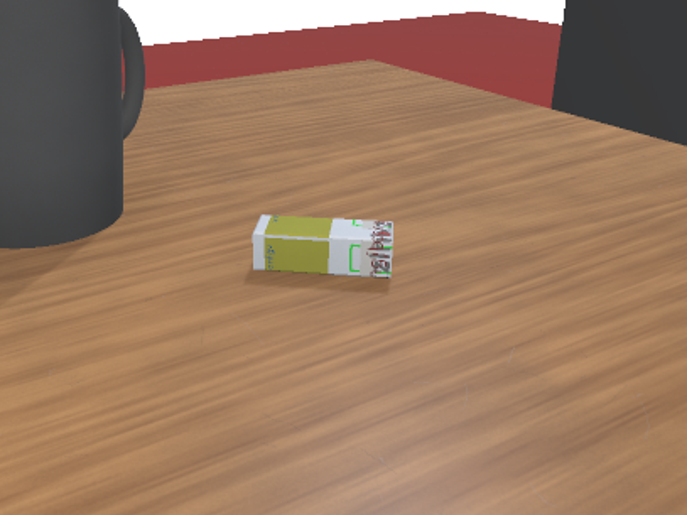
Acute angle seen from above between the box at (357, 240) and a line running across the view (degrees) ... 4
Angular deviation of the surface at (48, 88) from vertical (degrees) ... 3
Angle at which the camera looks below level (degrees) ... 26
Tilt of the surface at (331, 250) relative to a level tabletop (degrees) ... 90
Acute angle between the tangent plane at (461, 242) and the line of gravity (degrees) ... 90
